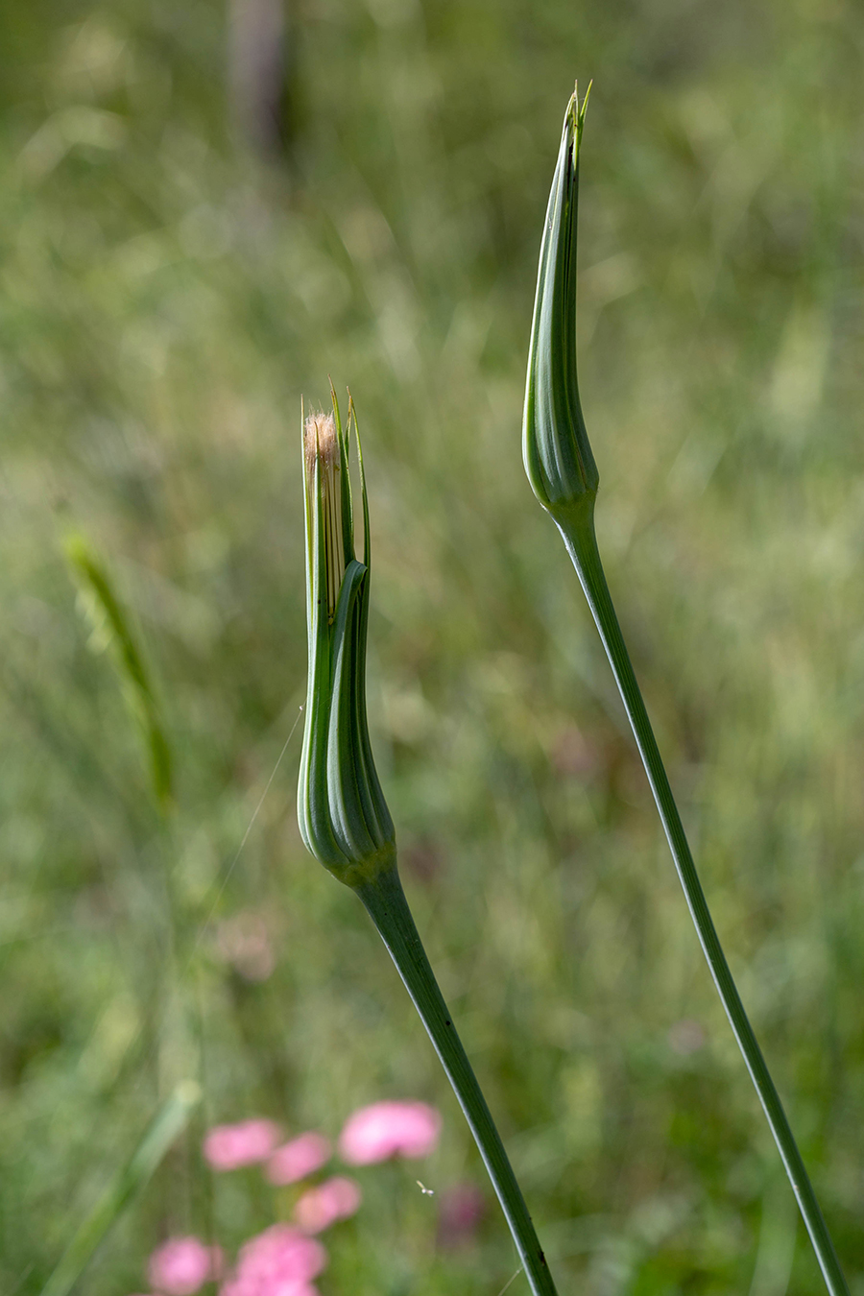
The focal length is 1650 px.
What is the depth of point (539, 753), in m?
0.396
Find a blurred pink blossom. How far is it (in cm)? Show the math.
Location: (389, 1132)
Edges: (340, 1142), (440, 1121)
Size in pixels = √((440 − 340)² + (1142 − 1121)²) = 102 px
True size ≈ 1.9 cm
Depth = focal length × true size ÷ size in pixels = 1650 × 1.9 ÷ 102 = 30.7 cm
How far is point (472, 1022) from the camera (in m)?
0.369
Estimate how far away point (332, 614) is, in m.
0.173
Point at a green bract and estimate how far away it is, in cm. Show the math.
Location: (340, 669)
Edges: (332, 393), (348, 883)
Size in pixels = √((348 − 332)² + (883 − 393)²) = 490 px
True size ≈ 5.2 cm
Depth = focal length × true size ÷ size in pixels = 1650 × 5.2 ÷ 490 = 17.5 cm
